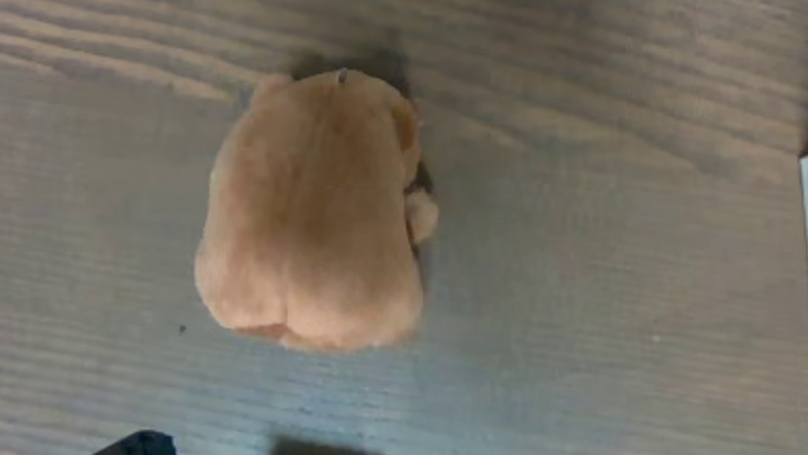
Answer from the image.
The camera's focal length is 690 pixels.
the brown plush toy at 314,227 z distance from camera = 23.1 cm
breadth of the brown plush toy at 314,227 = 9.3 cm
